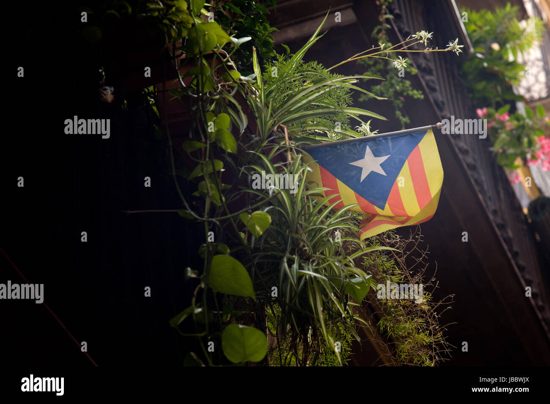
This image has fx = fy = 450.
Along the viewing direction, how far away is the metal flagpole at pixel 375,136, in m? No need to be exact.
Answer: About 1.4 m.
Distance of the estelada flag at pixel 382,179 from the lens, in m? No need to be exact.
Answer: About 1.4 m.
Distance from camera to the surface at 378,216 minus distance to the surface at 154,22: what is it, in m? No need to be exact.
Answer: About 0.4 m.
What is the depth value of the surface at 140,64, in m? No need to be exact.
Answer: About 1.1 m.
